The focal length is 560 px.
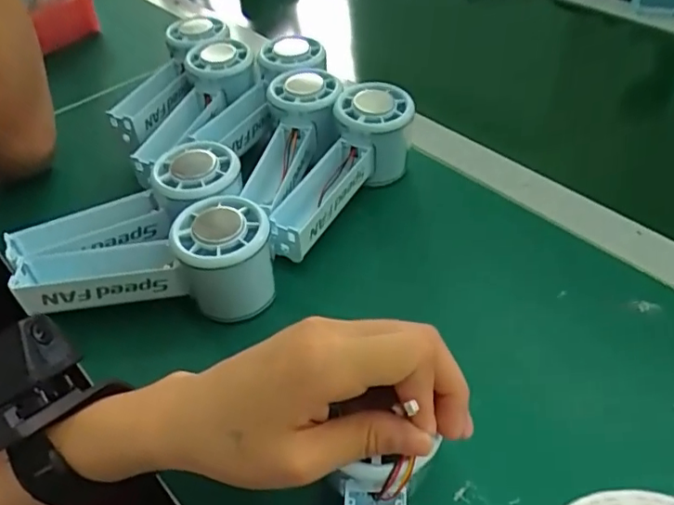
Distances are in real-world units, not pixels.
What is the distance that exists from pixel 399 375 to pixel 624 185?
3.740 ft

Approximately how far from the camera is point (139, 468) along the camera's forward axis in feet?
0.808

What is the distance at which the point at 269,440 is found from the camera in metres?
0.207

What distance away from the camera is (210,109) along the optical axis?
471 millimetres

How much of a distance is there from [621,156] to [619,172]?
0.053 m

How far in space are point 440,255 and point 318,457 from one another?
31.7cm

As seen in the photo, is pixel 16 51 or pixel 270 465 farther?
pixel 16 51

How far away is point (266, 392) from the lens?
0.210 metres

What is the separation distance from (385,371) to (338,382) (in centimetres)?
1.7

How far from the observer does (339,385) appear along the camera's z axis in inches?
7.91

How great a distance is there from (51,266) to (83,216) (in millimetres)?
47

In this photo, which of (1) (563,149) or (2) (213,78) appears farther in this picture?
(1) (563,149)

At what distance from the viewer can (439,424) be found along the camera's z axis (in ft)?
0.739

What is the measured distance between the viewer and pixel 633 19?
702mm

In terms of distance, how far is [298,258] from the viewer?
1.220 feet

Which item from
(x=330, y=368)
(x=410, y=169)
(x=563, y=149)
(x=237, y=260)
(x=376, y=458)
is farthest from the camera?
(x=563, y=149)

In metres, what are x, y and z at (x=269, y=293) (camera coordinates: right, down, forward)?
(-0.042, 0.026, 0.354)

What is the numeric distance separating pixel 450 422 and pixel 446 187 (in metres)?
0.255

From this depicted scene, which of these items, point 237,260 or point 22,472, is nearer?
point 22,472

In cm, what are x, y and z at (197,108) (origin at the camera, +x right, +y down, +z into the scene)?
(-11.8, -12.2, 47.3)

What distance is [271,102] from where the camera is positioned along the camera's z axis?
440 millimetres

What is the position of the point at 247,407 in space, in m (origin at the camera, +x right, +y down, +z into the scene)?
(-0.034, 0.059, 0.213)

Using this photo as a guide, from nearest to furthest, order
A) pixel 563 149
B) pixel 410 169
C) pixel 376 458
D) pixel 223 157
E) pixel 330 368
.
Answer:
pixel 330 368
pixel 376 458
pixel 223 157
pixel 410 169
pixel 563 149
